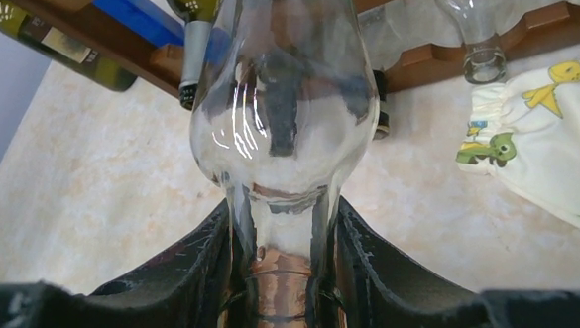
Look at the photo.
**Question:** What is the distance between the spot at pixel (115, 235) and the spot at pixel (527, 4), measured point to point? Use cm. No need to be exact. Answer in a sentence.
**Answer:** The distance separating the spot at pixel (115, 235) and the spot at pixel (527, 4) is roughly 54 centimetres.

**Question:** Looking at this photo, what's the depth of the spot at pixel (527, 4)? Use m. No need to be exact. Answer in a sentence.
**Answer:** The spot at pixel (527, 4) is at a depth of 0.35 metres.

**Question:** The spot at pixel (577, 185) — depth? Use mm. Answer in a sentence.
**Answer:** The distance between the lens and the spot at pixel (577, 185) is 266 millimetres.

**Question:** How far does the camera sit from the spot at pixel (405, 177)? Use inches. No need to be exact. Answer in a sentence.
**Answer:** The camera sees the spot at pixel (405, 177) at a depth of 14 inches.

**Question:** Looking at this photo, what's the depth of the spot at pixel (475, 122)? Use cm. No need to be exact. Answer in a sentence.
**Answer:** The range from the camera to the spot at pixel (475, 122) is 33 centimetres.

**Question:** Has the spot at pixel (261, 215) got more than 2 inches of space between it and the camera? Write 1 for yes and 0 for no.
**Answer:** 1

